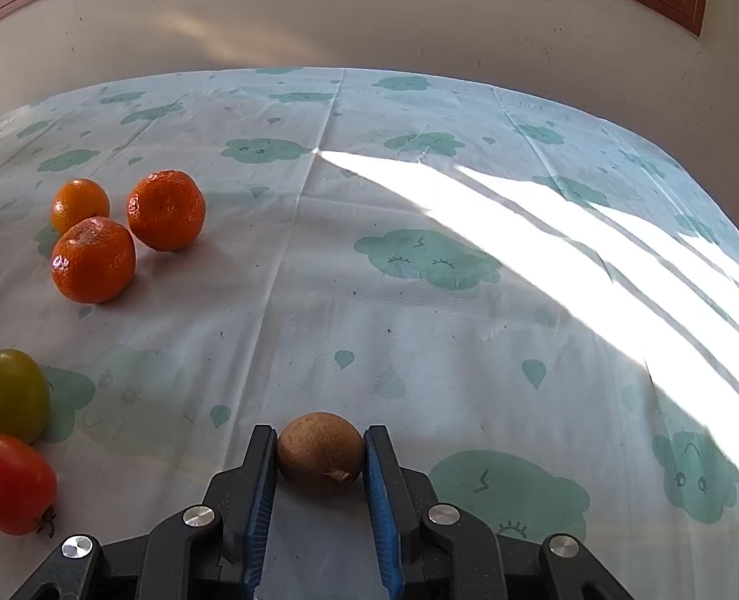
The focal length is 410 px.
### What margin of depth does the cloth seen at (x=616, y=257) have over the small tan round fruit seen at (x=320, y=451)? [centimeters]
12.0cm

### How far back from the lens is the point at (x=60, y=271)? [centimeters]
13.7cm

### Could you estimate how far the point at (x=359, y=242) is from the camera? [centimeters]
19.9cm

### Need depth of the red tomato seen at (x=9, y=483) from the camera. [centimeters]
7.3cm

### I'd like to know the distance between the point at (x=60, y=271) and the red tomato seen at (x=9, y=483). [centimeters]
9.7cm

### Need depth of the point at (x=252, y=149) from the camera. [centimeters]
27.0cm

